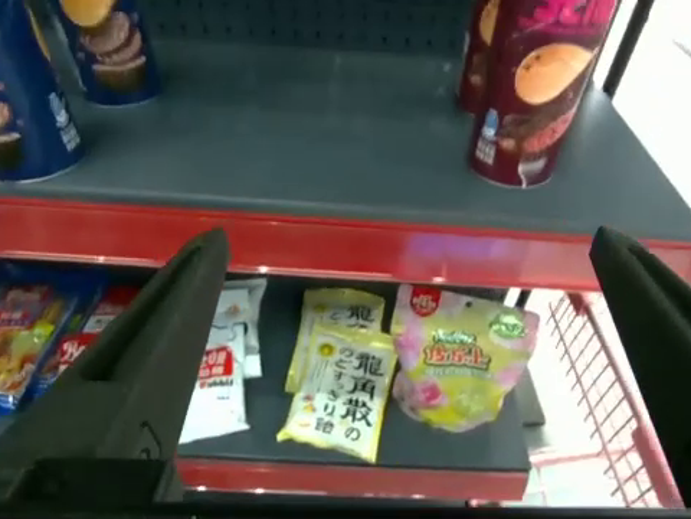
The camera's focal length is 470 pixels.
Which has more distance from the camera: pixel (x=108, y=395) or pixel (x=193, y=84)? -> pixel (x=193, y=84)
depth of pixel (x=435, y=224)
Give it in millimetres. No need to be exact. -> 310
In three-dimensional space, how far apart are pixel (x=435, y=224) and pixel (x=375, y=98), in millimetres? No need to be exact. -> 184
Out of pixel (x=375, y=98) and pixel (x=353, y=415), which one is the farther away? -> pixel (x=353, y=415)
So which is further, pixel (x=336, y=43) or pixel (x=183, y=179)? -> pixel (x=336, y=43)
